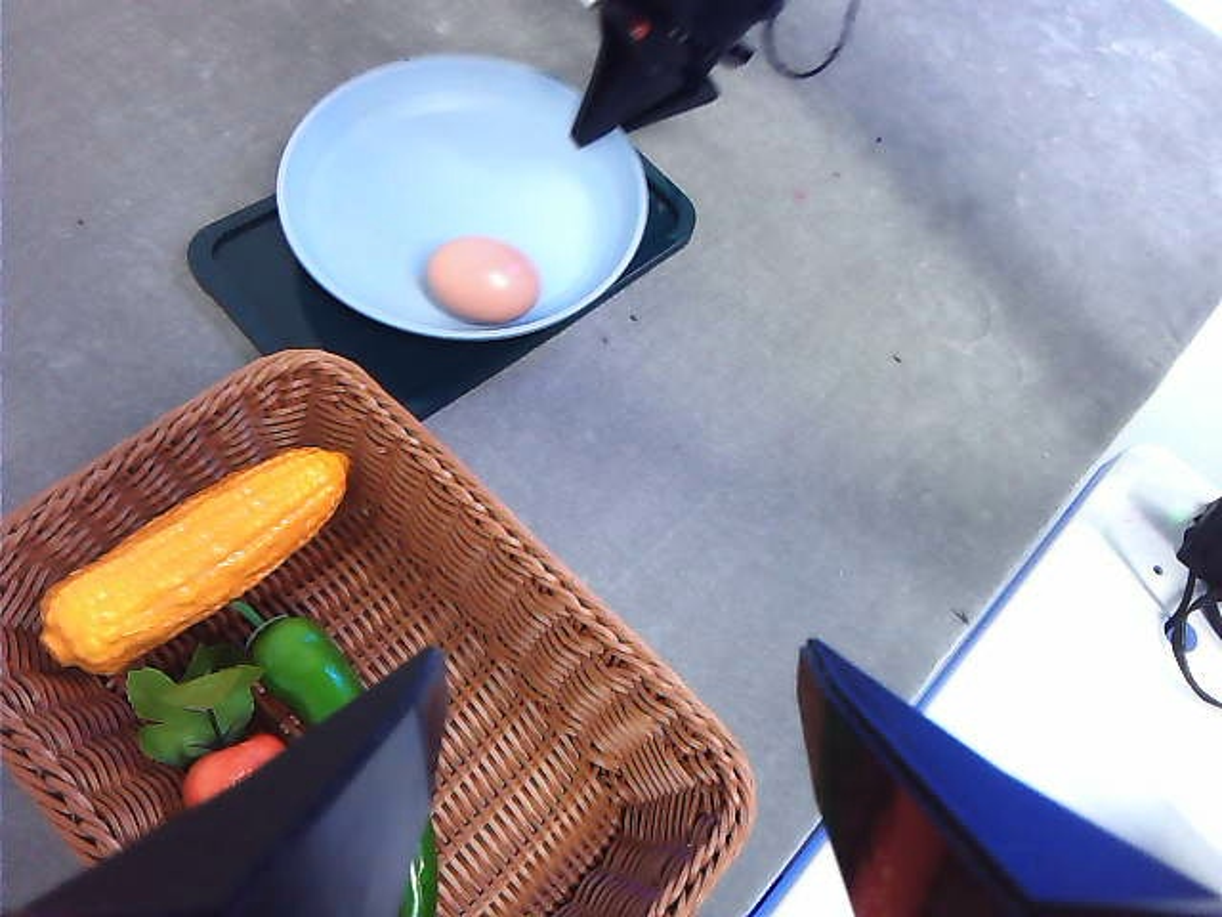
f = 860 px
For the egg versus the yellow corn cob, closer to the camera is the yellow corn cob.
Along the camera's viewing axis, the basket is 39.0cm out.
By my estimate, the blue plate is 54.4cm from the camera.
The yellow corn cob located at 231,533 lies at a distance from the egg located at 482,277 of about 18.8cm.
Side to side, the width of the yellow corn cob is about 4.5cm.
The straight-line distance between the blue plate located at 430,151 and the basket located at 596,793 is 39.1cm.
